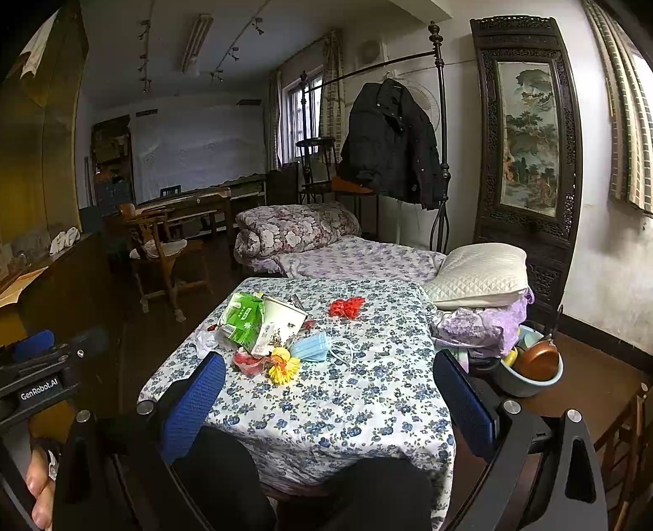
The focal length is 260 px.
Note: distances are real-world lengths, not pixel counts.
Measured point to point, the spot at <426, 271> and the spot at <288, 469> are 113 cm apart.
The spot at <392, 214> lies at roughly 191 cm from the camera.
The picture puts the spot at <280, 191> at a depth of 338 cm.
The depth at the spot at <426, 271> is 123 cm.
The z-distance from the camera to the spot at <487, 214> is 118 cm.
